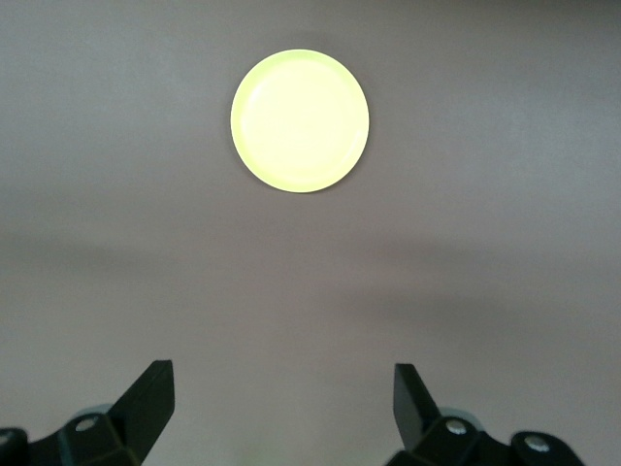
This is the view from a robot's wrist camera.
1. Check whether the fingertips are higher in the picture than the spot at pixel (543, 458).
Yes.
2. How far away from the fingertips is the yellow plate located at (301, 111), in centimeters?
The yellow plate located at (301, 111) is 41.5 cm away.
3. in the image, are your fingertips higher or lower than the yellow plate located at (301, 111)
In the image, the fingertips appear lower than the yellow plate located at (301, 111).
